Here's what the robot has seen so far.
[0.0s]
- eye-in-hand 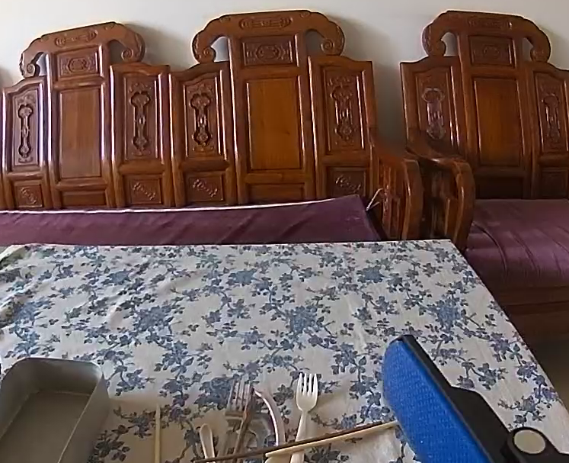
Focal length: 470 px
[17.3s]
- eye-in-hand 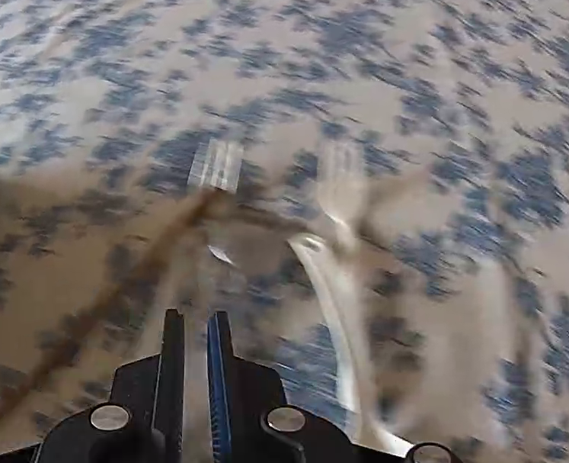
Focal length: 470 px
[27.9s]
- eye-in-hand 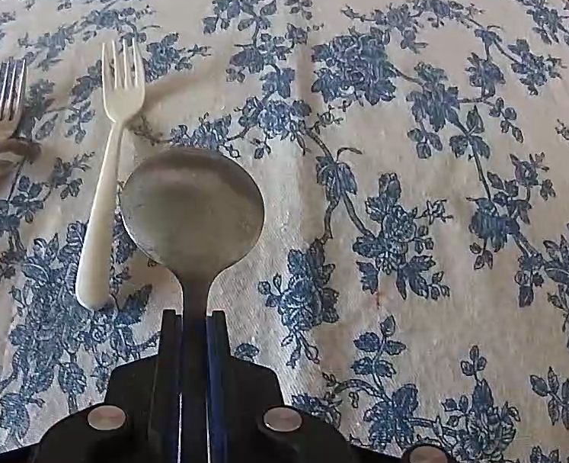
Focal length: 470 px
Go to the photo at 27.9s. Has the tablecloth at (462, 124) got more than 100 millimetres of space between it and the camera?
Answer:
yes
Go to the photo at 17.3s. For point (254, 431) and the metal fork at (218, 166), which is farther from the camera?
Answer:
the metal fork at (218, 166)
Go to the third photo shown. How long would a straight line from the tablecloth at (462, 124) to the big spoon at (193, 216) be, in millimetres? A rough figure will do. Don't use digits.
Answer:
one hundred fifty-eight millimetres
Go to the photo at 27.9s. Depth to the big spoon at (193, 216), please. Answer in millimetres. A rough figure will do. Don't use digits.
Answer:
one hundred thirty-four millimetres
